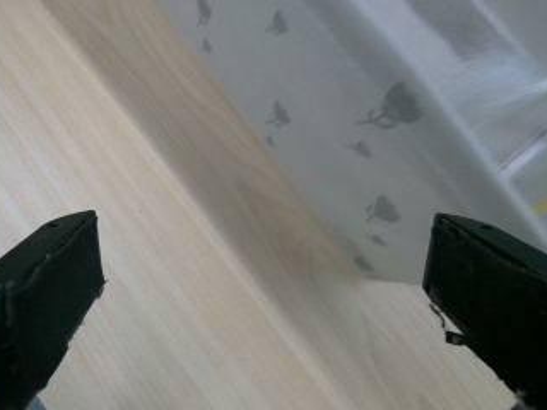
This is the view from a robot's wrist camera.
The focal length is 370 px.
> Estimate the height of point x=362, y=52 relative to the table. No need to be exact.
Approx. 19 centimeters
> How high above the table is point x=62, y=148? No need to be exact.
Approx. 0 centimeters
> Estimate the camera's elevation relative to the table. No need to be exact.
Approx. 33 centimeters
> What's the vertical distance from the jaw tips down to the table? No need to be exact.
Approx. 22 centimeters
